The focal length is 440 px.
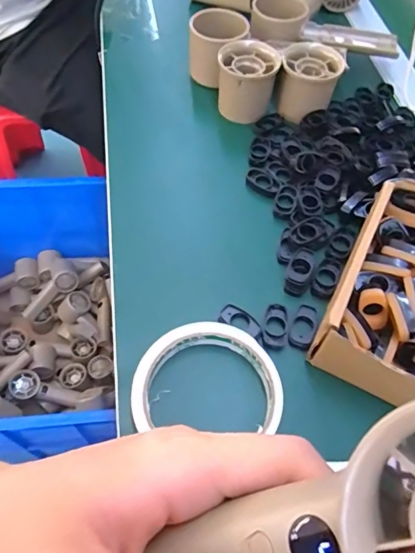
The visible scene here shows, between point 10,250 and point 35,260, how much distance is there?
2.41 inches

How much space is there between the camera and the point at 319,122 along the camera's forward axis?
411mm

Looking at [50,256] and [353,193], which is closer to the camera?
[353,193]

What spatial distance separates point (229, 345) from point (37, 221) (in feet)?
2.532

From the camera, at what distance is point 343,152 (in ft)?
1.308

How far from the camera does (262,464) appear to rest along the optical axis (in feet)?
0.433

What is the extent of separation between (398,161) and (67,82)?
0.594 metres

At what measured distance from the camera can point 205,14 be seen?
430 millimetres

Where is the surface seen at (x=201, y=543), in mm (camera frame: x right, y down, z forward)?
(-2, 78, 128)

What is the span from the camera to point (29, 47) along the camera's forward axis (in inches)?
28.69

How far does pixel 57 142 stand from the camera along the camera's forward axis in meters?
1.318

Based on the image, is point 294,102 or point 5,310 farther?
point 5,310

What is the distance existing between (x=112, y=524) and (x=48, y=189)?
0.840 m

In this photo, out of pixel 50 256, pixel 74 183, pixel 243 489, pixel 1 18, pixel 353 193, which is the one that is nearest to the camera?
pixel 243 489

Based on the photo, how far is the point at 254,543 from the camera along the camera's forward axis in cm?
11.8

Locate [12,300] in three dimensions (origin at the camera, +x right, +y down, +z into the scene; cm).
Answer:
(-45.5, 5.5, 102.4)

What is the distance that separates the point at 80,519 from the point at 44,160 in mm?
1368

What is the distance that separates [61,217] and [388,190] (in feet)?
2.537

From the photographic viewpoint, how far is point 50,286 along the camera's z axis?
95.4 cm

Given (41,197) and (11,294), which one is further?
(11,294)

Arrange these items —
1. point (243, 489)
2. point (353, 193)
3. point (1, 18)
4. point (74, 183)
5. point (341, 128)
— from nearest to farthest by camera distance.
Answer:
point (243, 489)
point (353, 193)
point (341, 128)
point (1, 18)
point (74, 183)

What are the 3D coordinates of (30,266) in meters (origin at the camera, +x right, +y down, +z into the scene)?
(-0.411, -0.023, 1.019)

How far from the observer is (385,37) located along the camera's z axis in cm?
47.4
